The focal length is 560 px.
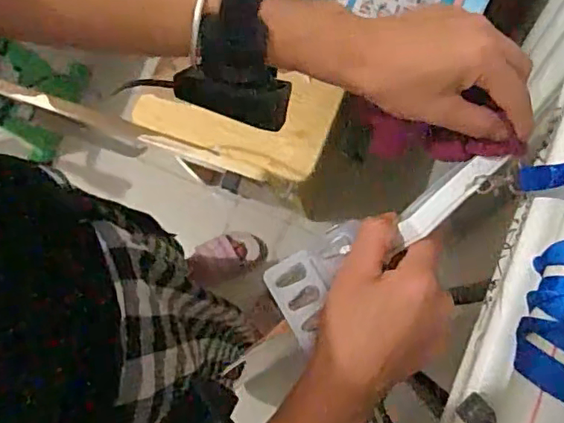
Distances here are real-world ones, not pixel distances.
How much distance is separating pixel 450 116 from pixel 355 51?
7.2 cm

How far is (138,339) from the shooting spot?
18.06 inches

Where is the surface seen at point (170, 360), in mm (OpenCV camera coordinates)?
(-97, 131, 523)

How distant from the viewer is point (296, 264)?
370mm

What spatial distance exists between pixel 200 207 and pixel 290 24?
1039 millimetres

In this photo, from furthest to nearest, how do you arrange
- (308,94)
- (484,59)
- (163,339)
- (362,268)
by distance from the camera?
(308,94)
(163,339)
(362,268)
(484,59)

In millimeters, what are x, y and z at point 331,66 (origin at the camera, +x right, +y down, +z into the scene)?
(29, -83, 315)

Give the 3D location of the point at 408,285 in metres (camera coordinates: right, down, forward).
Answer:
(0.073, 0.042, 0.320)

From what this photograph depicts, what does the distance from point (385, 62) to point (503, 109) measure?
0.269 ft

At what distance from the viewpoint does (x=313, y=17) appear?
310 mm

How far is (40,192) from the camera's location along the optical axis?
41.0cm

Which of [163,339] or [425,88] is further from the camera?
[163,339]

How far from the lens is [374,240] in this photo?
34.6cm

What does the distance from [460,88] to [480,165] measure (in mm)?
65

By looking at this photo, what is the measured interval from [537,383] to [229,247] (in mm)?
1060

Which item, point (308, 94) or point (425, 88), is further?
point (308, 94)

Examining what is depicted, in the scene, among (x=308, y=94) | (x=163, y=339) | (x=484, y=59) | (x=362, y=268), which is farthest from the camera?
(x=308, y=94)

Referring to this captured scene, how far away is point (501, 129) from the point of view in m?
0.340

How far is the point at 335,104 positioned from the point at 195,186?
1.731 feet

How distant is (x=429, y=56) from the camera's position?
306 millimetres

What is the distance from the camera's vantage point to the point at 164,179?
52.79 inches

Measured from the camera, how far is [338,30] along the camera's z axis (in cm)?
31.1

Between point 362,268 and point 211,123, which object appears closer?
point 362,268
